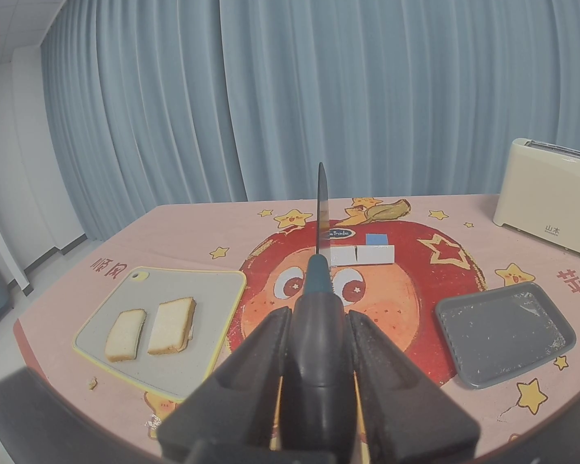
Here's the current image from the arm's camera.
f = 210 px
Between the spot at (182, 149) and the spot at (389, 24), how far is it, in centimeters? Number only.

124.2

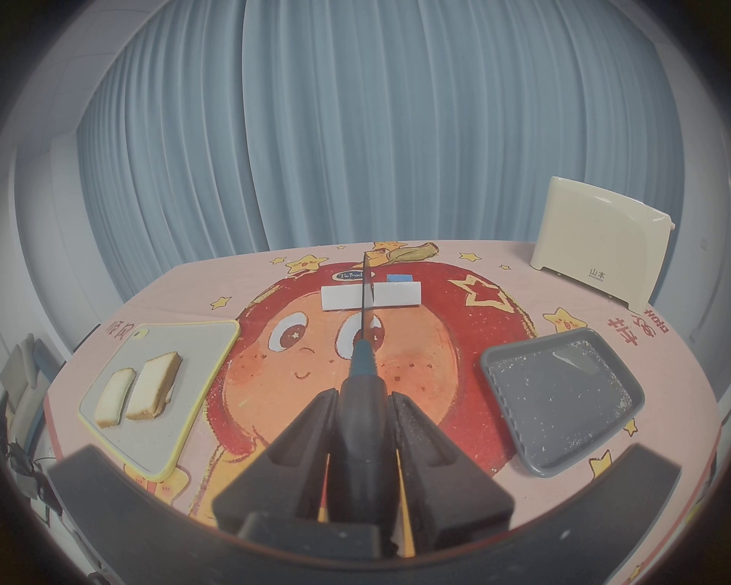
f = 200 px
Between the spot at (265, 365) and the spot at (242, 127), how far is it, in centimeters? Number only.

107.5

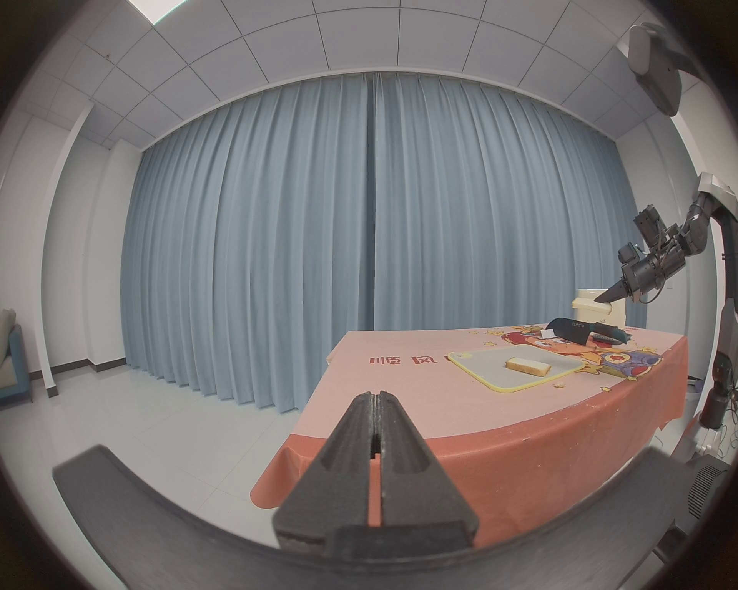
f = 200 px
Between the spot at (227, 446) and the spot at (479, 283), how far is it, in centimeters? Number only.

185.8

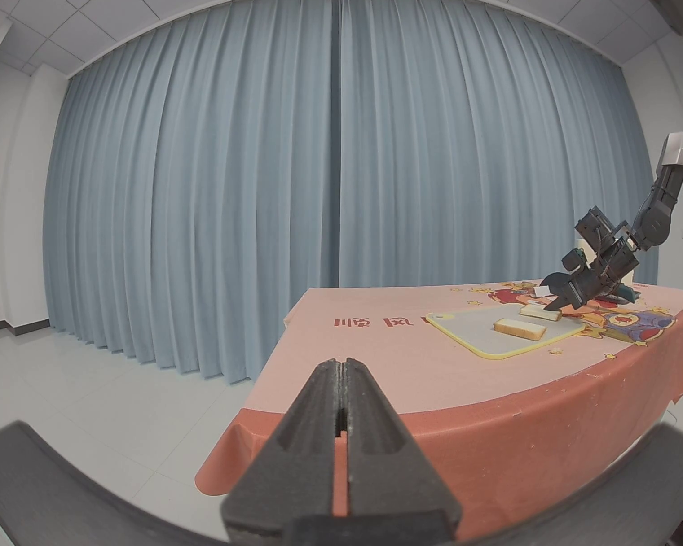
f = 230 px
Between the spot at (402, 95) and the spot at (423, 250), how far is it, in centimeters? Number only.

91.9

